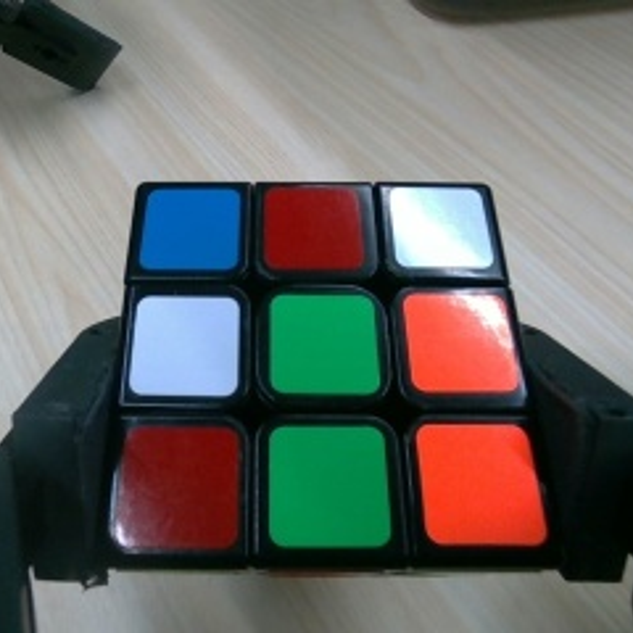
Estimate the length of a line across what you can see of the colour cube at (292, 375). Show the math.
Real span ≈ 5.0 cm
Endpoints: (122, 375), (523, 375)
Apparent span = 523 − 122 = 401 px
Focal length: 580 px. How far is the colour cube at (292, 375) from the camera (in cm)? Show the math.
Distance from the camera = focal length × real span / apparent span = 580 × 5.0 / 401 = 7.2 cm
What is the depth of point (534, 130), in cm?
23.0
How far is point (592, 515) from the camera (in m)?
0.063
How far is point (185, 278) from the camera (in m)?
0.077
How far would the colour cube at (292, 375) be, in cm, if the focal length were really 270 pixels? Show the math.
Distance from the camera = focal length × real span / apparent span = 270 × 5.0 / 401 = 3.4 cm
